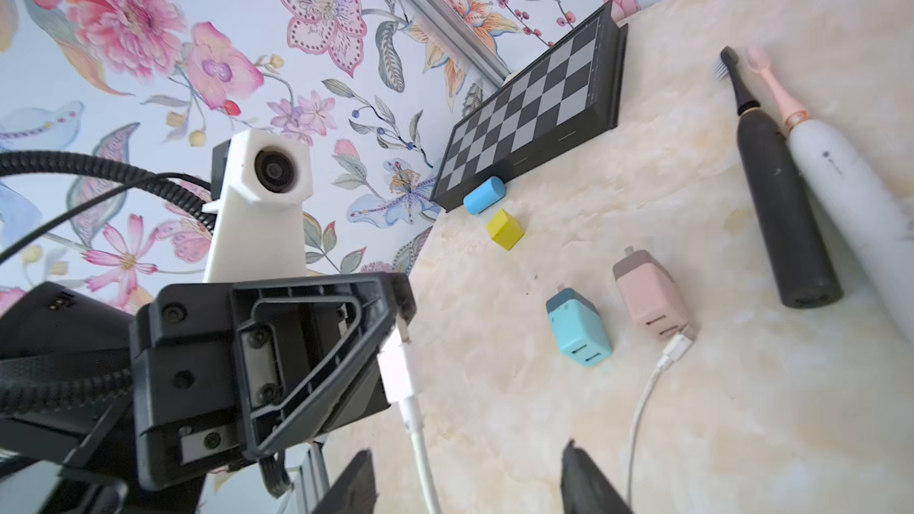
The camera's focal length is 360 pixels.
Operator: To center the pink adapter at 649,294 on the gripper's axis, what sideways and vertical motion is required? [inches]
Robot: Aligning the claw with the pink adapter at 649,294 in the gripper's own frame takes 4.4 inches to the right and 1.1 inches down.
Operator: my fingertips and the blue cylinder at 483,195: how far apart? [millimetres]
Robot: It's 425 millimetres.
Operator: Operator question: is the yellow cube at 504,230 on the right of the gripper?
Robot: yes
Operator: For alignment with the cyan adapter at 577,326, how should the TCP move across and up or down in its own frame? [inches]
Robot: To line the gripper up with the cyan adapter at 577,326 in its own frame, it should move 3.0 inches to the right and 2.5 inches down.
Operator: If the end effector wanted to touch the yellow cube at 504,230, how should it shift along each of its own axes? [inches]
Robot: The TCP reaches the yellow cube at 504,230 after a tool-frame translation of 1.4 inches to the right, 2.4 inches down and 13.0 inches forward.
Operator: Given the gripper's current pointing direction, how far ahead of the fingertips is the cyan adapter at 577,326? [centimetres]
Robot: I'd say 15.7 centimetres.
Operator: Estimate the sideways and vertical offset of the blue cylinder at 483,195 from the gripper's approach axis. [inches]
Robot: Move 0.5 inches to the right and 1.9 inches down.
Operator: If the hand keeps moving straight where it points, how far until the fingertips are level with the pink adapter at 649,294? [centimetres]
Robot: 13.7 centimetres or so.
